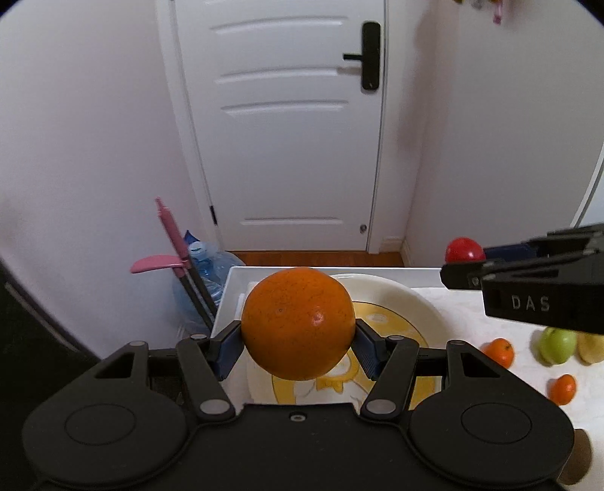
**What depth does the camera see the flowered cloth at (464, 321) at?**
Around 28.9 centimeters

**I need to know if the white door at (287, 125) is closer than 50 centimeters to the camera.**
No

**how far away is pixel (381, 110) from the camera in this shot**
Around 93.9 centimeters

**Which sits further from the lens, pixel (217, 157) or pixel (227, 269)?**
Pixel (217, 157)

